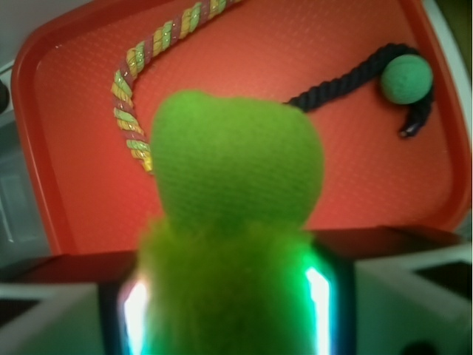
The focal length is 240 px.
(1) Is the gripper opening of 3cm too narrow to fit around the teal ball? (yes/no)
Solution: yes
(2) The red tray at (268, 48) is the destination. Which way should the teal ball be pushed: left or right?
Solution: left
